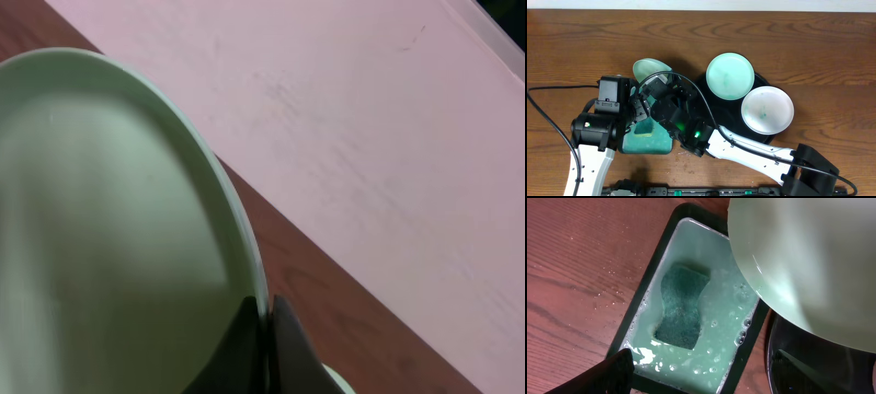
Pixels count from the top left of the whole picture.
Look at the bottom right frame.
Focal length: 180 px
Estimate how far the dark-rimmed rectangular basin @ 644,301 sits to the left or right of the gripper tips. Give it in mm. Left by 87 millimetres
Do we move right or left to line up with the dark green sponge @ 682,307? Left
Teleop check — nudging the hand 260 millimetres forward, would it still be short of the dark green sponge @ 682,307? No
